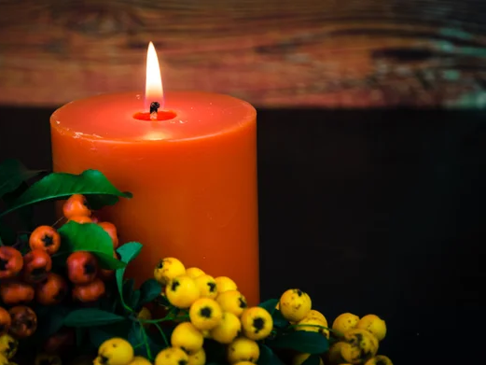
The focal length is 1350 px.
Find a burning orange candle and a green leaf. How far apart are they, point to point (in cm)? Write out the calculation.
Burning orange candle: at (172, 174), depth ≈ 40.3 cm
Green leaf: at (69, 189), depth ≈ 39.0 cm
Difference across the image ≈ 3.0 cm
Depth difference = 40.3 - 39.0 = 1.3 cm
Straight-line distance = sqrt(difference across the image^2 + depth difference^2) = sqrt(3.0^2 + 1.3^2) = 3.3 cm
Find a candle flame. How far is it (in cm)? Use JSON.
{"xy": [153, 78], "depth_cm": 43.3}
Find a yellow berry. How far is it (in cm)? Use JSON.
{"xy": [359, 346], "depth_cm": 37.0}
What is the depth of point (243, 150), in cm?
41.9
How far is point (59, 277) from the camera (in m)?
0.368
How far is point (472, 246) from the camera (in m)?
0.536
